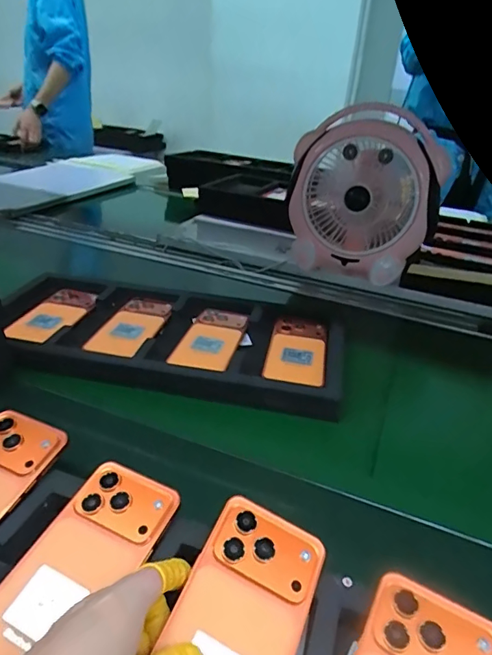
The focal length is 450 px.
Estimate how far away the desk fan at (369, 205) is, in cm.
79.5
